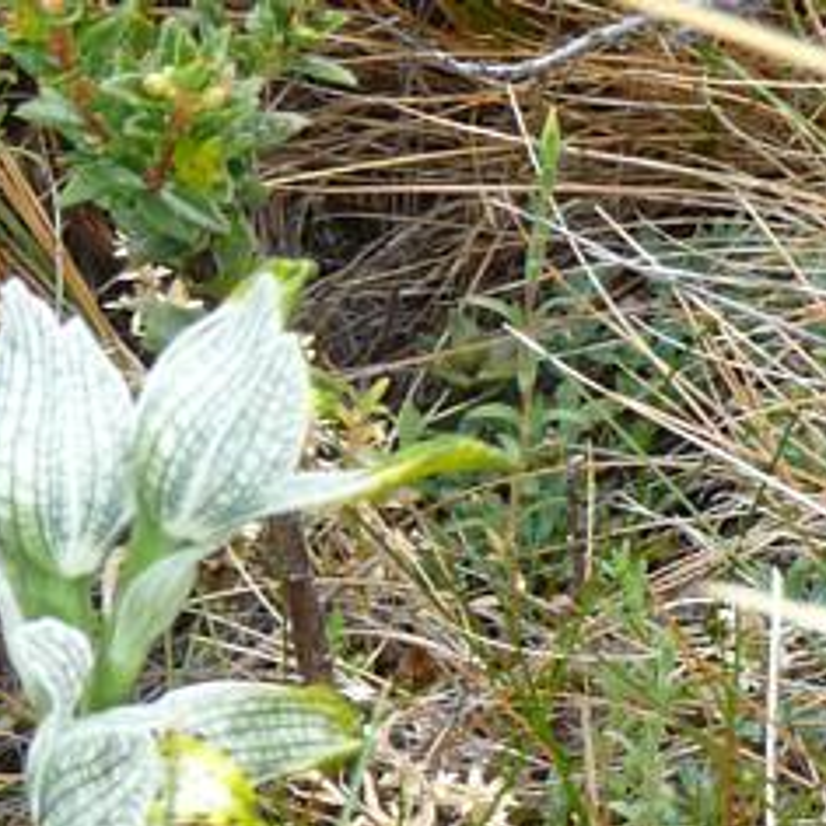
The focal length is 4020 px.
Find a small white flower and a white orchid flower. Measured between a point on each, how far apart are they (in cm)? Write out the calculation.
Small white flower: at (43, 442), depth: about 64.5 cm
White orchid flower: at (246, 432), depth: about 63.5 cm
Gap across the image: about 3.2 cm
Depth gap = 64.5 - 63.5 = 1.0 cm
Total distance = sqrt(gap across the image^2 + depth gap^2) = sqrt(3.2^2 + 1.0^2) = 3.4 cm
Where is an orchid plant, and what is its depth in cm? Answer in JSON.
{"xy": [117, 824], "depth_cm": 64.0}
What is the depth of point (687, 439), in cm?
97.5
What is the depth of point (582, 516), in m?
0.983
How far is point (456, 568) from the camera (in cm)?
96.6
